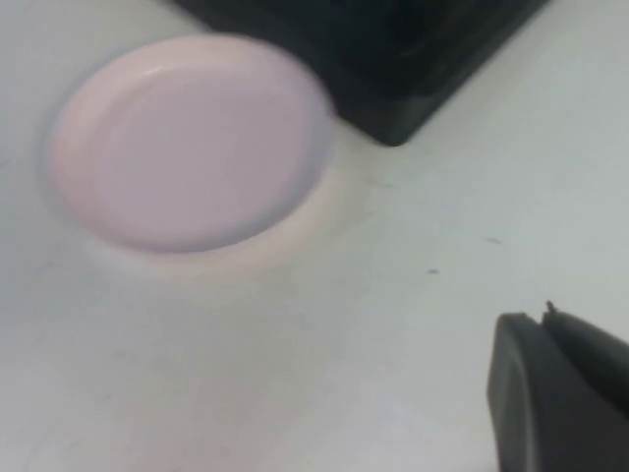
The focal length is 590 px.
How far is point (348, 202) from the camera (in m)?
0.402
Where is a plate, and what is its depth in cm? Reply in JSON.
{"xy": [192, 137], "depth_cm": 42.7}
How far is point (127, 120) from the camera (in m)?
0.432
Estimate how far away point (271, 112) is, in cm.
44.0
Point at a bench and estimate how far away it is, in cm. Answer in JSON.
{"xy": [393, 294], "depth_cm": 36.5}
